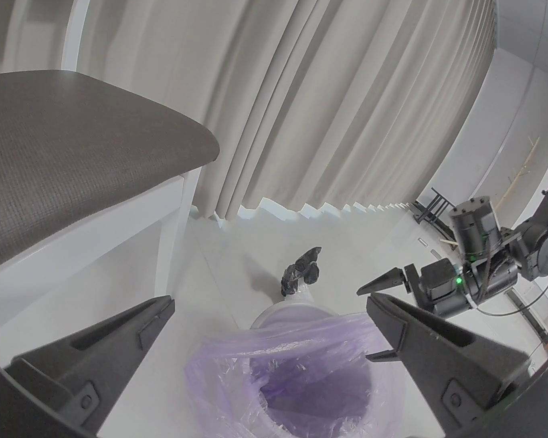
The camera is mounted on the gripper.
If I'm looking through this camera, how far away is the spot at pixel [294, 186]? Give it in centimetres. It's 96.9 centimetres away.
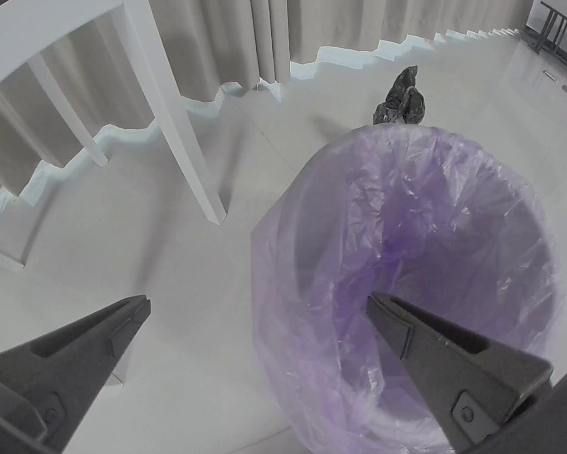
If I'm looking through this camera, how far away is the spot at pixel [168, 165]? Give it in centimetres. It's 48.1 centimetres away.
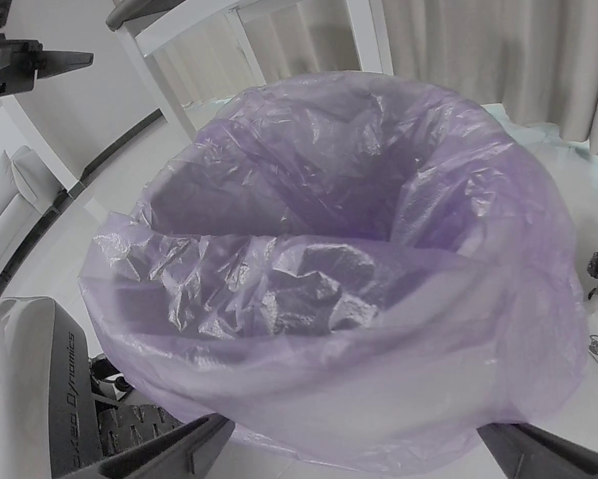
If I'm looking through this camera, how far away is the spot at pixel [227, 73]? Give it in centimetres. It's 151.7 centimetres away.
